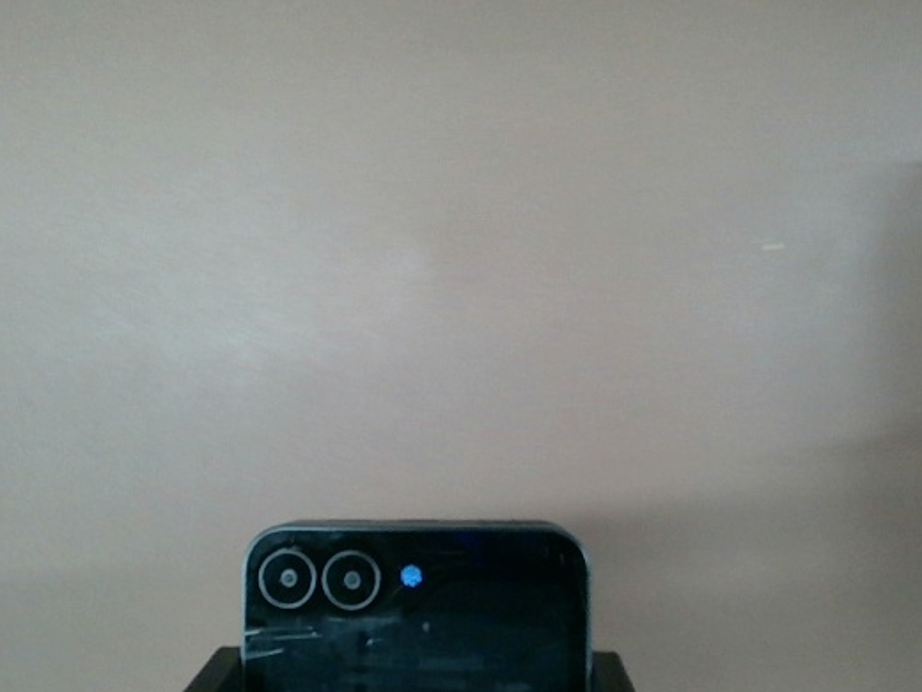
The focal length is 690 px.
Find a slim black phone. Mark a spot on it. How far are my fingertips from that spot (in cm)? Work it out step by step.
Where the fingertips would meet: at (423, 678), depth ≈ 16.4 cm
Slim black phone: at (415, 652), depth ≈ 14.1 cm
Ahead = object depth - fingertip depth = 14.1 - 16.4 = -2.3 cm
Right of the fingertips ≈ 0.0 cm
Down from the fingertips ≈ -1.4 cm
Total distance = √(ahead² + right² + down²) = √((-2.3)² + 0.0² + (-1.4)²) = 2.7 cm
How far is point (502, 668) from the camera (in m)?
0.140
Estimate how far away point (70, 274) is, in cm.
34.8
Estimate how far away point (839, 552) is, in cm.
38.1
